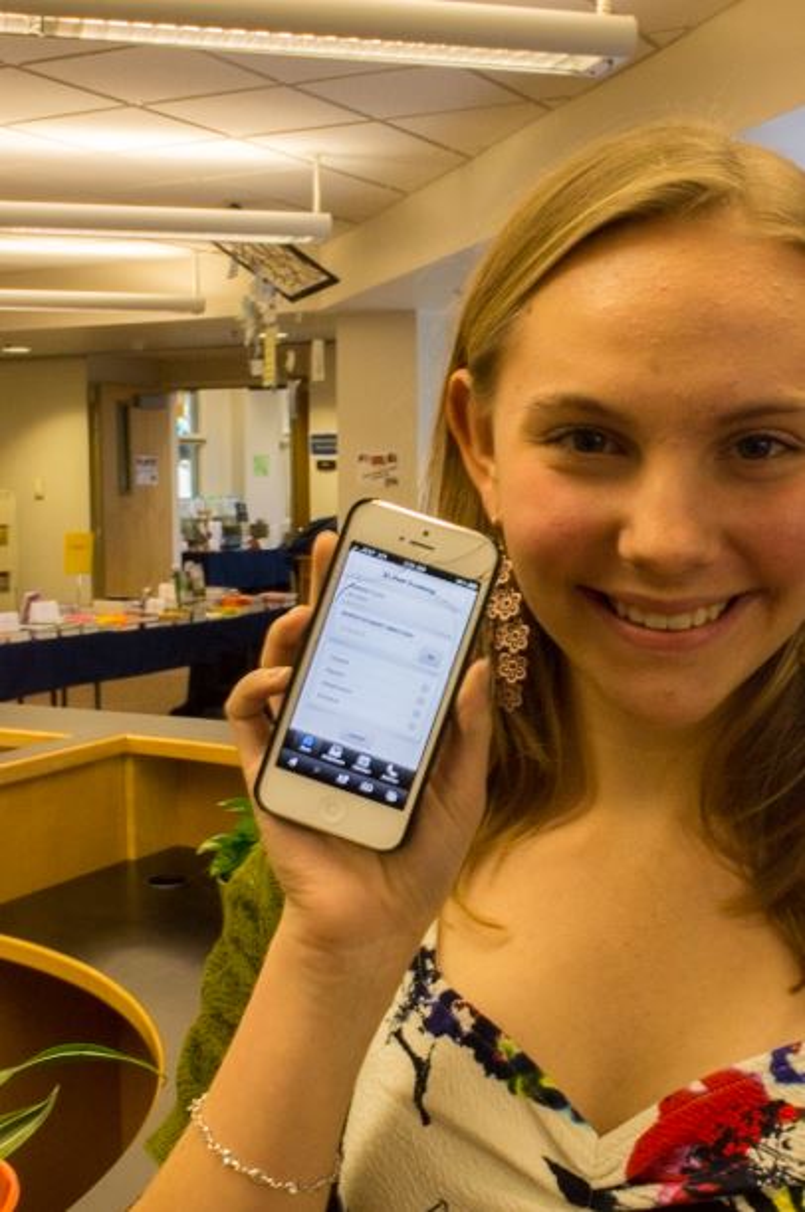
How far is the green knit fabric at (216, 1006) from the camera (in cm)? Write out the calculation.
Opposite edges: (256, 842), (170, 1150)
Physical size: about 26.5 cm
Size in pixels = sqrt((256 - 170)^2 + (1150 - 842)^2) = 320 px
Focal length: about 1260 px
Distance = focal length * physical size / size in pixels = 1260 * 26.5 / 320 = 104.3 cm
